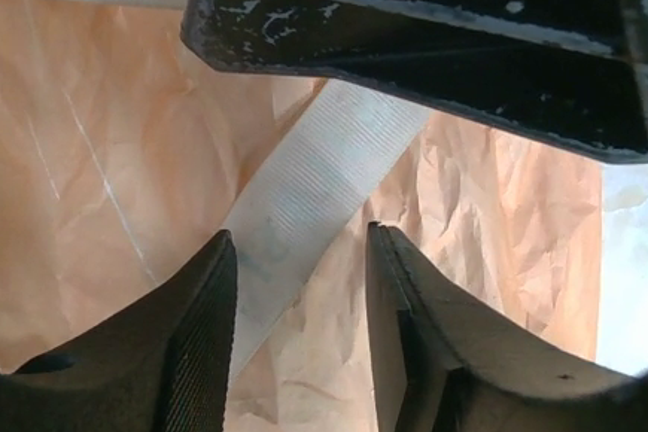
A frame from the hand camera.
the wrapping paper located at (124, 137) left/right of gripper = Left.
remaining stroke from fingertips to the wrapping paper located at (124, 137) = 2 cm.
